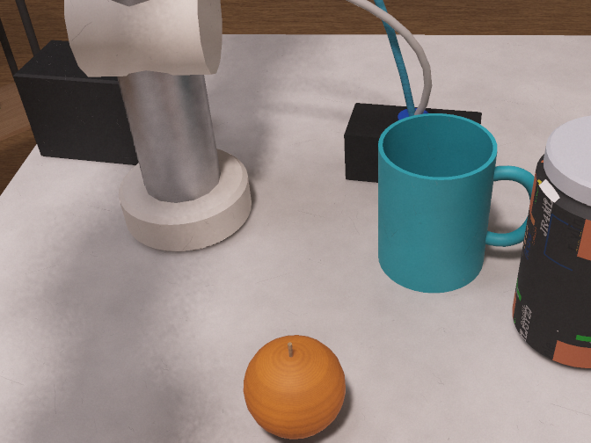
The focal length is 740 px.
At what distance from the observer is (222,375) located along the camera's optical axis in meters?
0.490

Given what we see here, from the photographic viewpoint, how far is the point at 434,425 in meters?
0.448

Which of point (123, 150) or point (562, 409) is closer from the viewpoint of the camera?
point (562, 409)

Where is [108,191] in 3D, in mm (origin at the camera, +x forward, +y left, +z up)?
(656, 164, 27)

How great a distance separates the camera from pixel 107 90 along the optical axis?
63.4cm

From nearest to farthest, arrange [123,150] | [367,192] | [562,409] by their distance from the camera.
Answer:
1. [562,409]
2. [367,192]
3. [123,150]

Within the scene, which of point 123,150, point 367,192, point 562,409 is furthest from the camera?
point 123,150

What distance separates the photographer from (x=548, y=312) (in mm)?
452

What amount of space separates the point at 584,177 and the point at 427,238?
132mm

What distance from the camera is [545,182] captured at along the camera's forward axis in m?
0.418

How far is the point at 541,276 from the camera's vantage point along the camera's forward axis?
0.443m

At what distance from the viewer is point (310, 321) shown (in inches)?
20.51

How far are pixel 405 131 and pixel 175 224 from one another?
7.33 inches

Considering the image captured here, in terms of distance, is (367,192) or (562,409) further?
(367,192)

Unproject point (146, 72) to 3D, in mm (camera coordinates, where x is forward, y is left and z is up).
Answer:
(507, 101, 101)

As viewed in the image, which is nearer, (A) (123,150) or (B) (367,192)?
(B) (367,192)

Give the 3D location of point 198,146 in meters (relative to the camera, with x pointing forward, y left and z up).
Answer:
(0.556, 0.072, 0.056)

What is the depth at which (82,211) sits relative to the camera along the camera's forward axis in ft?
2.089

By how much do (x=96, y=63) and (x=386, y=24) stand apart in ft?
0.701

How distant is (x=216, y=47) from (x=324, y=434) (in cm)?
27.6

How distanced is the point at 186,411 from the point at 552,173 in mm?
266

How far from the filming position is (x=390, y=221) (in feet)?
1.685

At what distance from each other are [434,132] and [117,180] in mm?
293
